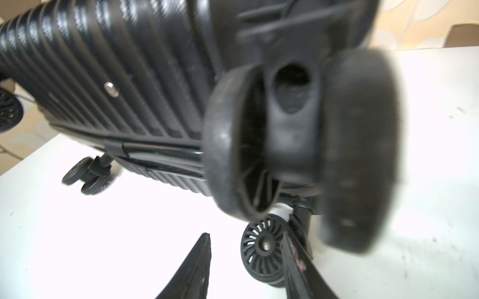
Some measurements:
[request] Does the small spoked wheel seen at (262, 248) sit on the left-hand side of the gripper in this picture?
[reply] No.
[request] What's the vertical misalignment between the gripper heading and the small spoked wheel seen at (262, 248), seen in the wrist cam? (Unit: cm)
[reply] Down by 6.3 cm.
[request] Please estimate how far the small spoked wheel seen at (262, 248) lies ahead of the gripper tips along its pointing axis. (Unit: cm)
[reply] 4.1 cm.
